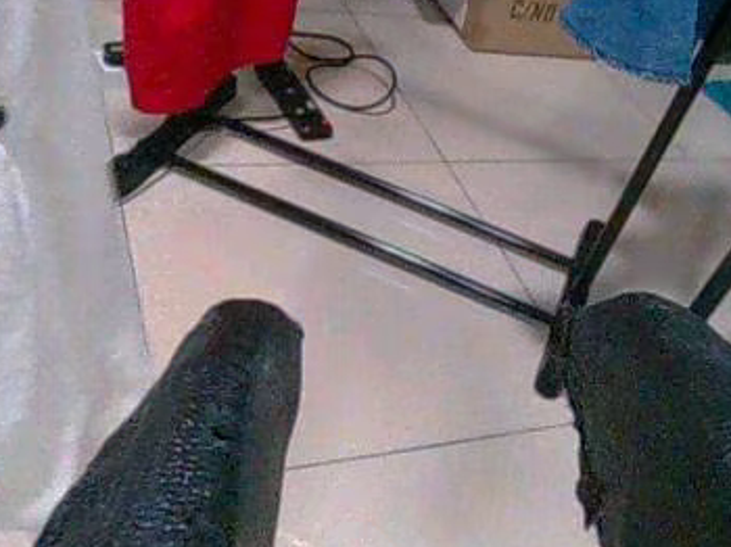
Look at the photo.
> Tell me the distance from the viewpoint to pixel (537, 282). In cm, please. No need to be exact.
116 cm
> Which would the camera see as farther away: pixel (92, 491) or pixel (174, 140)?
pixel (174, 140)
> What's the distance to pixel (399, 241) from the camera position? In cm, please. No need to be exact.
117 cm
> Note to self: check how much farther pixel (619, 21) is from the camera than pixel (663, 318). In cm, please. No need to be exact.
65 cm
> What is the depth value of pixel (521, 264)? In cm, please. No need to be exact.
118 cm
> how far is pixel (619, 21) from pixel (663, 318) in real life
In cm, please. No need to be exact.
72 cm
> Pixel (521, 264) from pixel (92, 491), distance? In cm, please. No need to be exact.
114 cm
